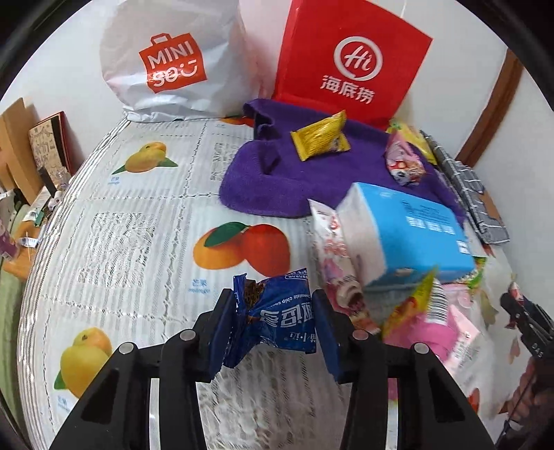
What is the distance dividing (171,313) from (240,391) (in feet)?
0.238

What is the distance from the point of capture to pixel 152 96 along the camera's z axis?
0.226m

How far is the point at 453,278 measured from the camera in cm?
16.2

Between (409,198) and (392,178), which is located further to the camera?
(392,178)

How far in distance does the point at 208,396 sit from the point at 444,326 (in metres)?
0.157

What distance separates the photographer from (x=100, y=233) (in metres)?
0.154

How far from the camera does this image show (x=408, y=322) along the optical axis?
0.110 metres

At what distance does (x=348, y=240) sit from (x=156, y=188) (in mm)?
196

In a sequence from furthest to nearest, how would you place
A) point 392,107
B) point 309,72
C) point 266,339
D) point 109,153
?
1. point 392,107
2. point 309,72
3. point 109,153
4. point 266,339

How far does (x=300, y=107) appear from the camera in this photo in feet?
0.967

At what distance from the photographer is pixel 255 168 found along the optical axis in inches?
7.07

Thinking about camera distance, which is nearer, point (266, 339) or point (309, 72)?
point (266, 339)

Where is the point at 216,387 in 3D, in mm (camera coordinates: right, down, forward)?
(-37, 96, 111)

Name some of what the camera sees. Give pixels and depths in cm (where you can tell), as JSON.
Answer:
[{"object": "blue chocolate-chip cookie packet", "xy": [277, 318], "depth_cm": 10.1}, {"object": "yellow packet", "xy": [321, 135], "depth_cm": 24.8}, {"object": "pink packet", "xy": [402, 162], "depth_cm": 26.6}, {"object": "purple towel", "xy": [277, 172]}, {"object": "fruit-print tablecloth", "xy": [146, 215], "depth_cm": 17.5}, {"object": "white Miniso bag", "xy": [169, 58]}]

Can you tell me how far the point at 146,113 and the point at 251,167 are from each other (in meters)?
0.244

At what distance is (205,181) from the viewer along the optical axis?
21.0cm

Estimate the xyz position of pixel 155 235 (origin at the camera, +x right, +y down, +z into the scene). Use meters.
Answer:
(-0.103, -0.005, 0.166)

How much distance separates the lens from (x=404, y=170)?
0.871 ft
